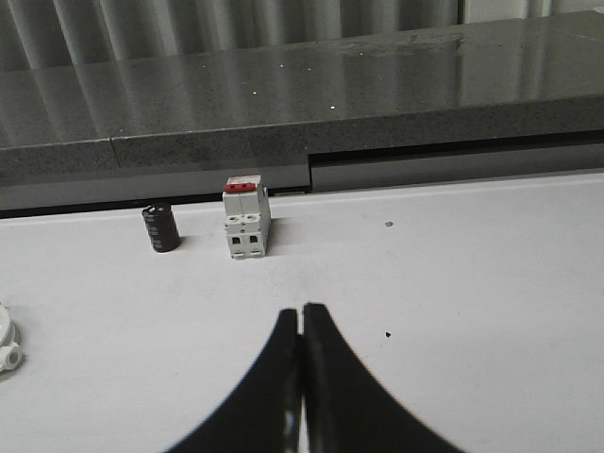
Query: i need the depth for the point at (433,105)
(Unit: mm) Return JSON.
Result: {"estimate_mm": 523}
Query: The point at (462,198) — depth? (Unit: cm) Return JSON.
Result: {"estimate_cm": 53.0}
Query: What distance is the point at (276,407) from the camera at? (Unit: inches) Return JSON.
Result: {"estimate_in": 2.8}
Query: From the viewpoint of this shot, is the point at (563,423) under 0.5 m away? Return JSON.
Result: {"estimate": true}
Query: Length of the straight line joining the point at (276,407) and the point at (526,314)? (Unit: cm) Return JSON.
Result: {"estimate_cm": 34.2}
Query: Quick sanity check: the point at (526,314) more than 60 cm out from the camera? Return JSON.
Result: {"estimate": false}
